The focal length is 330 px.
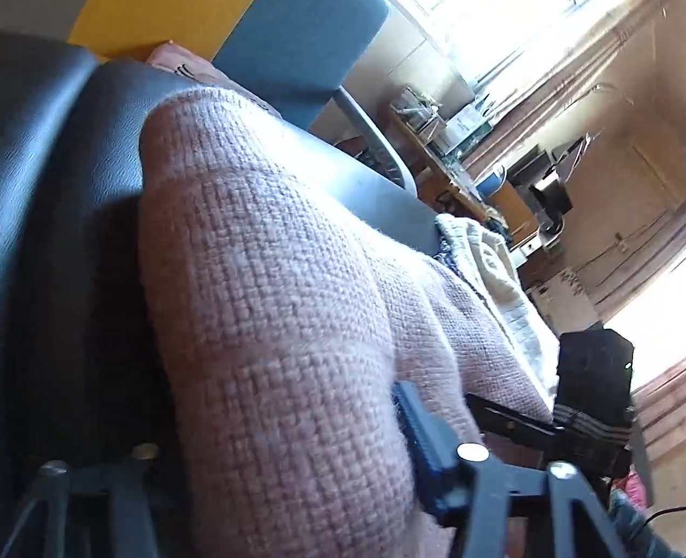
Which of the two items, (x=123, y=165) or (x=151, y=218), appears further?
(x=123, y=165)

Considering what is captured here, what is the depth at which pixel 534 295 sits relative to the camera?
8.973ft

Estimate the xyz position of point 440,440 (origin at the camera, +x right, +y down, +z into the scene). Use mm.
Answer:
(28, 44, 81)

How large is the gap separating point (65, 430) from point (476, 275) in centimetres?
53.2

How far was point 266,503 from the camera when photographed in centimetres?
5.9

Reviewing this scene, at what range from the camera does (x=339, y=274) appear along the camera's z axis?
96 millimetres

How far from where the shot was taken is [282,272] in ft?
0.281

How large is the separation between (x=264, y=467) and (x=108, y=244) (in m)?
0.119

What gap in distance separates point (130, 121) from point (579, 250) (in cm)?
318.9

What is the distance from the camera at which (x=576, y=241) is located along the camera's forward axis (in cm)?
242.2

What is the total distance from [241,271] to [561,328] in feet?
10.426

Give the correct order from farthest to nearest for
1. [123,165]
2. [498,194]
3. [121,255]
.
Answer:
[498,194]
[123,165]
[121,255]

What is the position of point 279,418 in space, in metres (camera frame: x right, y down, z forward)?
(-0.014, 0.031, 0.068)

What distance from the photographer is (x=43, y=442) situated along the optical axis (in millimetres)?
64

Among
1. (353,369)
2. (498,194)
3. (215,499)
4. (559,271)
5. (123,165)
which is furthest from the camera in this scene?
(559,271)

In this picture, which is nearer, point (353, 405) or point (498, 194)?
point (353, 405)

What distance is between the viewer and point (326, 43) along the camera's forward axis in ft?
2.515

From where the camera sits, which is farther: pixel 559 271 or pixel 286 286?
pixel 559 271

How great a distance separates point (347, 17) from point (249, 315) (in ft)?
3.290

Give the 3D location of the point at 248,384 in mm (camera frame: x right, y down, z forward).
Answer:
(-21, 24, 70)

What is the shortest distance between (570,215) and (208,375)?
3181mm

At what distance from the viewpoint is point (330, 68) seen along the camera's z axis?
2.717 feet

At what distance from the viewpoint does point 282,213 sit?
9.6 centimetres
